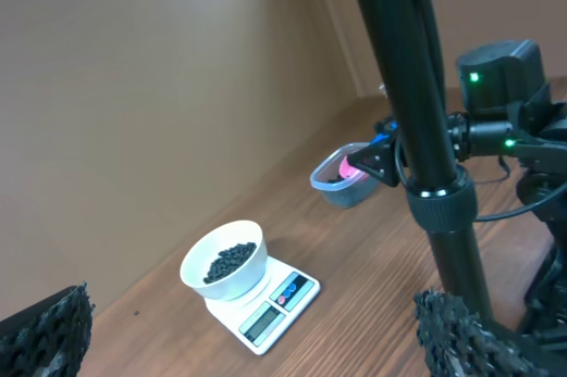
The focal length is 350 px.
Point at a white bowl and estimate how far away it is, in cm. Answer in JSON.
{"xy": [241, 231], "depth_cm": 70.0}
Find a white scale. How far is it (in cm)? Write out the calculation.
Position in the image: (257, 315)
Edge pixels: (231, 330), (290, 266)
Size in the image = √((290 − 231)² + (330 − 266)²) = 87 px
Physical size ≈ 14.8 cm
Depth = focal length × physical size / size in the image = 350 × 14.8 / 87 = 59.5 cm
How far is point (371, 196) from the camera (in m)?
0.745
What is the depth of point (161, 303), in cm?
76.4
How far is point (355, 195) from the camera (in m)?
0.727
